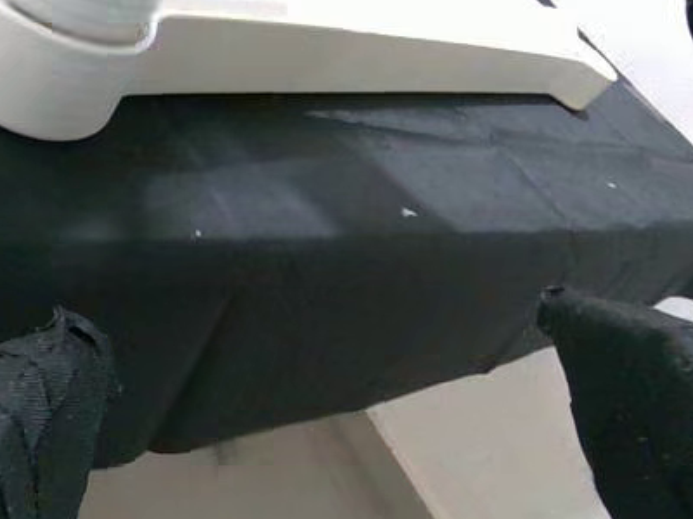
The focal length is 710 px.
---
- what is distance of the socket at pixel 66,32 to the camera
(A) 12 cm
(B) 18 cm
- (B)
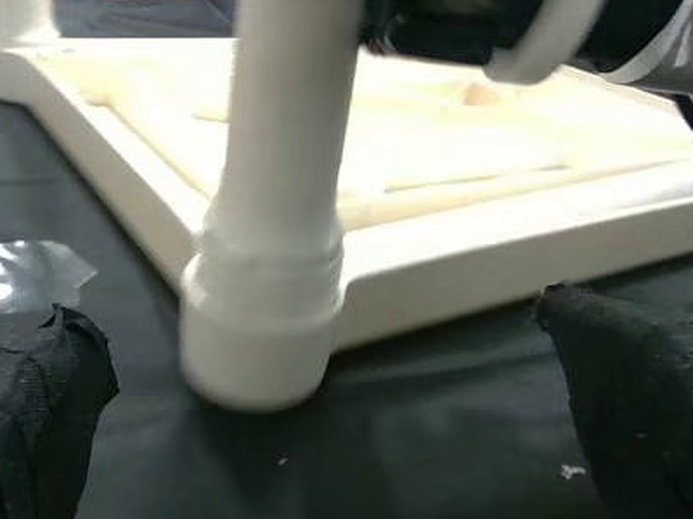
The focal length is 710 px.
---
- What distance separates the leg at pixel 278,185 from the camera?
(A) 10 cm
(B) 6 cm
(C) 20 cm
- (C)
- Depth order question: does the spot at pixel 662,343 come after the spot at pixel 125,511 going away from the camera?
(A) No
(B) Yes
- (A)
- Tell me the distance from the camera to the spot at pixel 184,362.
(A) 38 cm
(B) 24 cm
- (B)
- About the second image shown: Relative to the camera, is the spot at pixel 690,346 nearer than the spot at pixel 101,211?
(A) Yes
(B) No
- (A)
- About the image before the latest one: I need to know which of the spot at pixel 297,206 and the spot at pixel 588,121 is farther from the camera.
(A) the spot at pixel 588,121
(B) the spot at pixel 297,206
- (A)
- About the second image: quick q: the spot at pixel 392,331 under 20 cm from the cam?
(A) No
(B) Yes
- (A)
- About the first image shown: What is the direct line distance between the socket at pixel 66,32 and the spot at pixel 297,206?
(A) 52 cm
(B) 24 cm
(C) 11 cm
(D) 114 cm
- (C)
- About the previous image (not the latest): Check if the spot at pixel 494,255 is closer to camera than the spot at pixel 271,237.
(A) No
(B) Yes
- (A)
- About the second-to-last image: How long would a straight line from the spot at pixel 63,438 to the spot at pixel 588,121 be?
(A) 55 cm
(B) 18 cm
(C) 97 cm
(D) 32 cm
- (A)
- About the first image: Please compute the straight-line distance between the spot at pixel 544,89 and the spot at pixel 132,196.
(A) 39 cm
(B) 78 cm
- (A)
